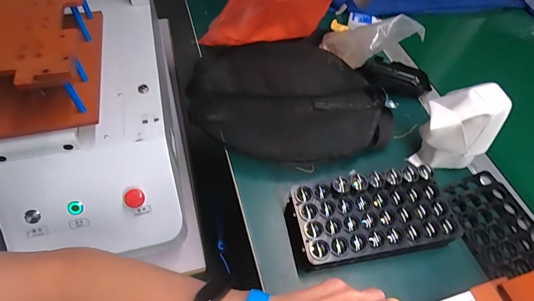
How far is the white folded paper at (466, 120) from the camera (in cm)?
45.6
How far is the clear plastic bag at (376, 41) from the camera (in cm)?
54.3
